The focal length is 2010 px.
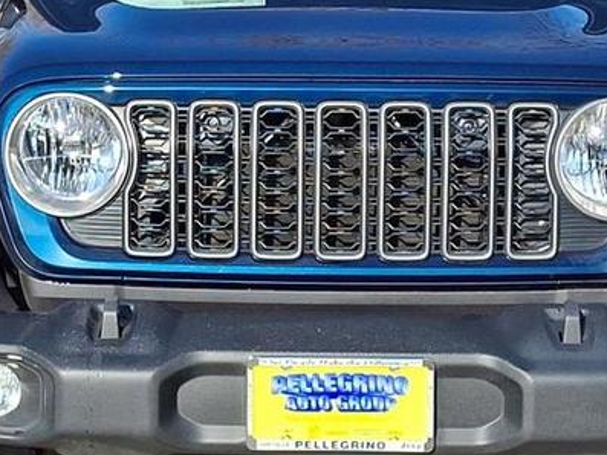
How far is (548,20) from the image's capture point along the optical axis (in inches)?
164

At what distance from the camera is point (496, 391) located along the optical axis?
3.63 m

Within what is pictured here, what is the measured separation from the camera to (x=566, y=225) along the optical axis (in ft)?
12.6

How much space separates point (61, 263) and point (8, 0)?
1.07 metres

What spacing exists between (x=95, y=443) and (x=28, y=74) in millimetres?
731

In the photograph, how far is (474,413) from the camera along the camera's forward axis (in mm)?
3635

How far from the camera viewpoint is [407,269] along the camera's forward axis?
3.85m

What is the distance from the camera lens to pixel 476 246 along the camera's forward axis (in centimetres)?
386

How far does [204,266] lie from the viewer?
3.85 metres

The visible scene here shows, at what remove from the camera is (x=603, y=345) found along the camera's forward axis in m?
3.63

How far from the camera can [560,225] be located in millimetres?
3852

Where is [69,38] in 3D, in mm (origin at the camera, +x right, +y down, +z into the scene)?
(-463, -373, 3972)

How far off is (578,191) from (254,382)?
28.9 inches

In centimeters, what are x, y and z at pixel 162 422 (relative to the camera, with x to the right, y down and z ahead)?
(-25, 35, 361)

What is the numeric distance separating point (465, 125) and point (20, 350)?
93 centimetres

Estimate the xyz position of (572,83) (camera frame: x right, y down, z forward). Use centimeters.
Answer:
(51, -28, 382)

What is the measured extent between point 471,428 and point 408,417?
0.12 metres

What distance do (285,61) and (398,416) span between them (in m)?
0.71
